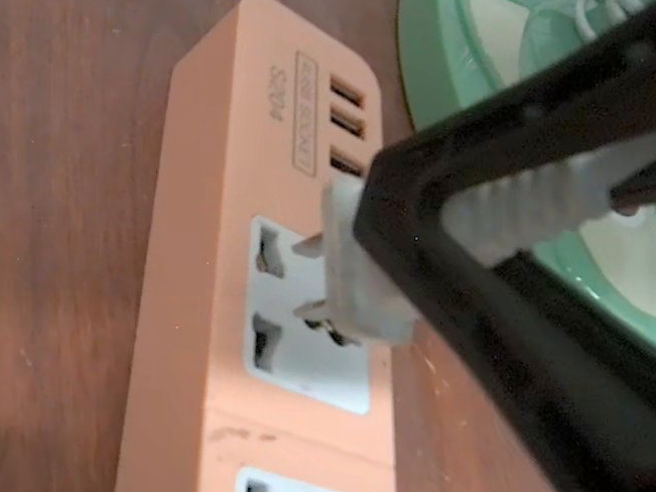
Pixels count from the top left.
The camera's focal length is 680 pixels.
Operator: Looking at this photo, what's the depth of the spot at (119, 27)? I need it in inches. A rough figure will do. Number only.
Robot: 7
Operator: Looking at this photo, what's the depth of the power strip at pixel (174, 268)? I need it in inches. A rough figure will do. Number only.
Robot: 6
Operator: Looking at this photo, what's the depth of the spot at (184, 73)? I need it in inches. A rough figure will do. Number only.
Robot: 7
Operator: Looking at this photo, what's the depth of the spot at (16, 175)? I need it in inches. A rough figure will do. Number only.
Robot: 5
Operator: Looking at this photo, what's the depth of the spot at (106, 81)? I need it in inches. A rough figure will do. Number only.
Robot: 6
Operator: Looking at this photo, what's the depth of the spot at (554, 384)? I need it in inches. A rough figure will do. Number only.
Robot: 4
